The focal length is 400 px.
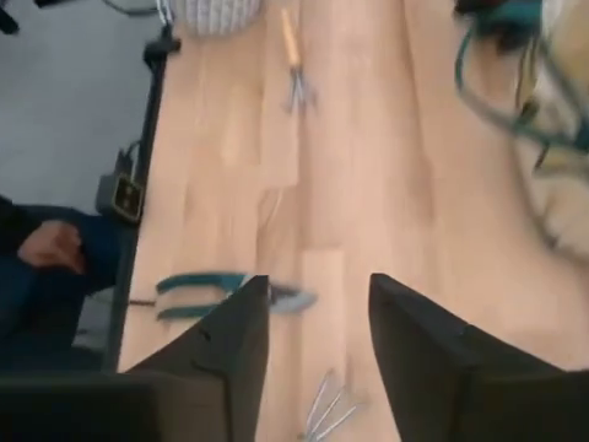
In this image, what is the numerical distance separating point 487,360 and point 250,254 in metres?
0.37

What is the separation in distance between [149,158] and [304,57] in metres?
0.24

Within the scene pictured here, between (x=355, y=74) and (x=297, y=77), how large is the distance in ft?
0.23

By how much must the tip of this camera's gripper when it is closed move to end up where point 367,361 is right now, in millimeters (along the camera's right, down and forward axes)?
(59, 109, 253)

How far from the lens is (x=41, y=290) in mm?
721

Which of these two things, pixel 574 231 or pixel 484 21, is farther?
pixel 484 21

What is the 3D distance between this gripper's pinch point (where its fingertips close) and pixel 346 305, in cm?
28.6

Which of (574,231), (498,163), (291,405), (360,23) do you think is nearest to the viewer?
(574,231)

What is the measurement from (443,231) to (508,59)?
8.56 inches

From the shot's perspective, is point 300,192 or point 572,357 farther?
point 300,192

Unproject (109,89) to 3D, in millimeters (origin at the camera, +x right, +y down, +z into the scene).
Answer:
(-850, -607, 1796)

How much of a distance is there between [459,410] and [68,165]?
1.92 m

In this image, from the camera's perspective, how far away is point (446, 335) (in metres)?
0.07

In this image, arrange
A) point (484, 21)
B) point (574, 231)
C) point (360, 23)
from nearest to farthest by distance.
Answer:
1. point (574, 231)
2. point (484, 21)
3. point (360, 23)

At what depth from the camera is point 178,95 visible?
541 millimetres

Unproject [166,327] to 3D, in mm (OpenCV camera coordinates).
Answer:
(-136, 113, 417)

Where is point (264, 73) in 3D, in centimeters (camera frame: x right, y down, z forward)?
(-4.0, -19.4, 51.9)

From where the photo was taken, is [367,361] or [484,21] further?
[484,21]

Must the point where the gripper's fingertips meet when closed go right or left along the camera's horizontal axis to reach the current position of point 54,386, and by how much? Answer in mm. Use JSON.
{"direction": "left", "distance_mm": 28}

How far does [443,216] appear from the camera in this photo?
0.40m

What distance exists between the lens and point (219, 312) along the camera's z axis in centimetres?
7.8

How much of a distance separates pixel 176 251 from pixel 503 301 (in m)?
0.34

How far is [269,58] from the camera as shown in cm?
52.7

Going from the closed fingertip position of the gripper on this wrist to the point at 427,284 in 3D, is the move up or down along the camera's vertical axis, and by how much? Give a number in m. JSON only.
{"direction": "down", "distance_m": 0.040}

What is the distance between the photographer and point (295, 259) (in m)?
0.41

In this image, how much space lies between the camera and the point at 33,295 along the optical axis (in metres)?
0.71

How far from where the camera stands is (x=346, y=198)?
0.43 metres
